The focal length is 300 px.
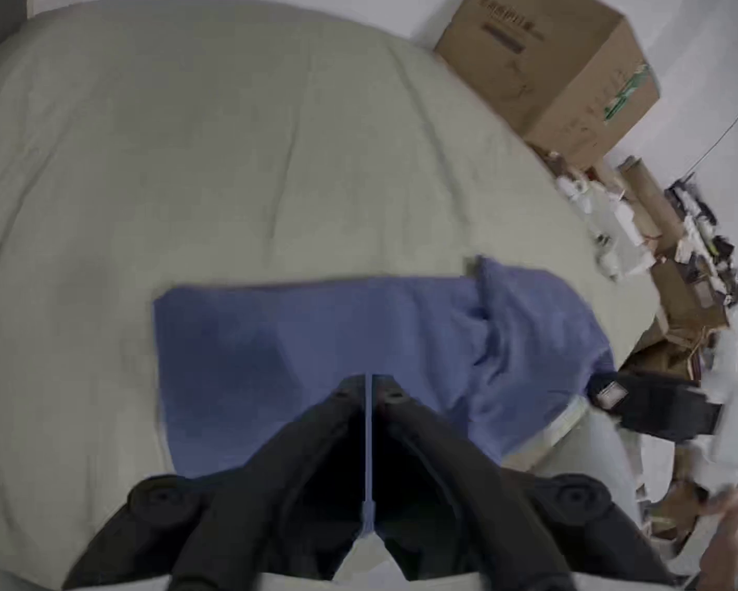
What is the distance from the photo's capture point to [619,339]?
0.37m

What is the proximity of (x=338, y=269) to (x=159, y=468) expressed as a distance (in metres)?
0.18

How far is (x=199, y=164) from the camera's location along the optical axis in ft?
0.70

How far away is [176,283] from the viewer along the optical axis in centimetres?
16.9

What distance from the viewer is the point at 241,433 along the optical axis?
14.7 cm

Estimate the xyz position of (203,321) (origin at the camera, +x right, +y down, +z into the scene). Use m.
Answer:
(-0.101, 0.018, 0.164)

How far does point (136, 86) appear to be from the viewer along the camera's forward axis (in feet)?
0.71

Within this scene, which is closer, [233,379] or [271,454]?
[271,454]

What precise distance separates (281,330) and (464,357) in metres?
0.14

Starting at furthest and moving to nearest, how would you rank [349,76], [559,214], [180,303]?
[559,214]
[349,76]
[180,303]

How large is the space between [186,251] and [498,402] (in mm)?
261

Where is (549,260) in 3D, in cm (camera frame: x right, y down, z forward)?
(25.5, -4.3, 36.6)

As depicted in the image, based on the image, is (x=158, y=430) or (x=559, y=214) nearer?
(x=158, y=430)

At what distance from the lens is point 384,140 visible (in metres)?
0.33

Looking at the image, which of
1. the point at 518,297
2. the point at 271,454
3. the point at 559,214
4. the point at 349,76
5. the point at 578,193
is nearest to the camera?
the point at 271,454

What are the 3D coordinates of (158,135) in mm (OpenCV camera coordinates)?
(-202, -145, 206)

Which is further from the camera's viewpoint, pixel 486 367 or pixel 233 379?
pixel 486 367

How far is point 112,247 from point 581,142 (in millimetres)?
1119

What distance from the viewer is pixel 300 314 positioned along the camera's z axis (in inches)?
7.40

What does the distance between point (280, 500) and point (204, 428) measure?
0.393ft

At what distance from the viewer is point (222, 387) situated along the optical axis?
0.15 meters

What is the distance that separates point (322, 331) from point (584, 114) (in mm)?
926

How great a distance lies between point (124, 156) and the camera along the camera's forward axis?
183 mm
